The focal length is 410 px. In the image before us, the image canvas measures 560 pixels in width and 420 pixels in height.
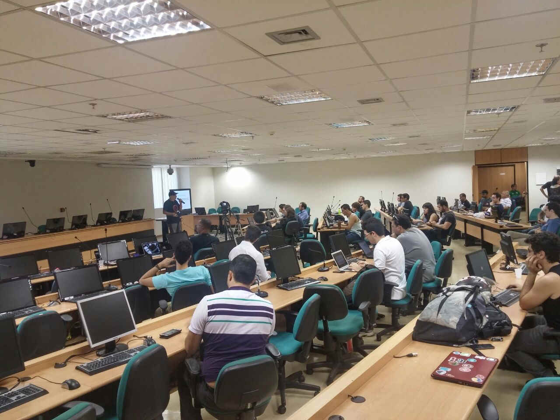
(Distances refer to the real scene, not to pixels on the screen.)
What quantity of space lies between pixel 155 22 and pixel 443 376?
8.86 ft

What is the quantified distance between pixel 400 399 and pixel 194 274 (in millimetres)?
2589

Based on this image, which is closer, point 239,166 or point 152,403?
point 152,403

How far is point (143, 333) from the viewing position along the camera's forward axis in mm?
3195

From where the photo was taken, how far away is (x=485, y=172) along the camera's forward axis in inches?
650

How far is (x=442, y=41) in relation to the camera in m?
3.10

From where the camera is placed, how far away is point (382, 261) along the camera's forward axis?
4488 millimetres

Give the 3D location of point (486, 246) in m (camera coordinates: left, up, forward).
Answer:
(-4.97, -0.87, 9.90)

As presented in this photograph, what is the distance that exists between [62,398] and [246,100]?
3.67m

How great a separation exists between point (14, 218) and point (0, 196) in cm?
69

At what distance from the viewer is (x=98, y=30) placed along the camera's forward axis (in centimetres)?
270

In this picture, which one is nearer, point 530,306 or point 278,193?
point 530,306

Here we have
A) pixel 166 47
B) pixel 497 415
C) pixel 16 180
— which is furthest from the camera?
pixel 16 180

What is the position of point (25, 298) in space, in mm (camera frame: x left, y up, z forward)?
(2585, -894, 4168)

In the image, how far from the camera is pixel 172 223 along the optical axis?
12.2 metres

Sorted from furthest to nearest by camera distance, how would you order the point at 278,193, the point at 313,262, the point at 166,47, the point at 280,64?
the point at 278,193 > the point at 313,262 > the point at 280,64 > the point at 166,47

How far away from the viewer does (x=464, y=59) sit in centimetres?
361

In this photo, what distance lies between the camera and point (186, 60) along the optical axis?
330 centimetres

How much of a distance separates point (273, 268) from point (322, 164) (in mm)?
13754

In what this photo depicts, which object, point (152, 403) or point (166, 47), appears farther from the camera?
point (166, 47)

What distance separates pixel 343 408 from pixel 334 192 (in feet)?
54.0

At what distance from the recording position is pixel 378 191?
17.4 meters

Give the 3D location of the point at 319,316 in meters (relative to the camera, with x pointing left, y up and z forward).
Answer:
(-0.35, -0.94, 3.65)
